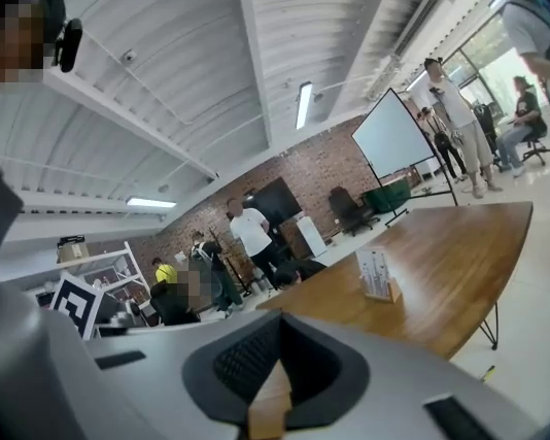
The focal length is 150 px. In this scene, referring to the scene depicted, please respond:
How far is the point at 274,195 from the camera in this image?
8.822ft

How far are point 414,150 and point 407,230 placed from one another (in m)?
1.638

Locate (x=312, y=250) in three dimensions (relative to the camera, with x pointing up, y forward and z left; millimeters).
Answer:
(-648, 3168, -788)

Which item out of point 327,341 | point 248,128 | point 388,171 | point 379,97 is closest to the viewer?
point 327,341

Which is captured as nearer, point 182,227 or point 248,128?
point 248,128

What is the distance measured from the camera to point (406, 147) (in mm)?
1494

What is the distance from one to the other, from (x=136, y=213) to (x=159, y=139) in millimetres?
2444

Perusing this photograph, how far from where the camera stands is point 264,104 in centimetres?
216.7

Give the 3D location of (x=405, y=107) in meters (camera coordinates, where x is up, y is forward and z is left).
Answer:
(1.257, 1.189, -1.408)

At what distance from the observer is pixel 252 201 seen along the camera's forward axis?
2734 mm

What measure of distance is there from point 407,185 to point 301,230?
106.04 inches

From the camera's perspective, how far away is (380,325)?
259 millimetres

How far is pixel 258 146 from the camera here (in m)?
3.636

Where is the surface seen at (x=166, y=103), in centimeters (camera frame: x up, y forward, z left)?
(141.9, 143.5, 131.9)

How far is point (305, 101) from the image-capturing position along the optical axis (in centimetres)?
219.0

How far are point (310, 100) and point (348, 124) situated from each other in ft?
4.706

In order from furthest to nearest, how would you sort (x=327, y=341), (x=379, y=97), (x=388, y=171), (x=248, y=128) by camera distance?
(x=379, y=97) → (x=248, y=128) → (x=388, y=171) → (x=327, y=341)

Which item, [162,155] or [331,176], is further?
[331,176]

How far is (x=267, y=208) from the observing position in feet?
8.955

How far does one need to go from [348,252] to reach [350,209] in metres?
1.147

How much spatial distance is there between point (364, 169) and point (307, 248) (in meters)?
2.463

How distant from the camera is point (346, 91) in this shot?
3001 mm

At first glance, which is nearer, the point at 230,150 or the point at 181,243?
the point at 230,150
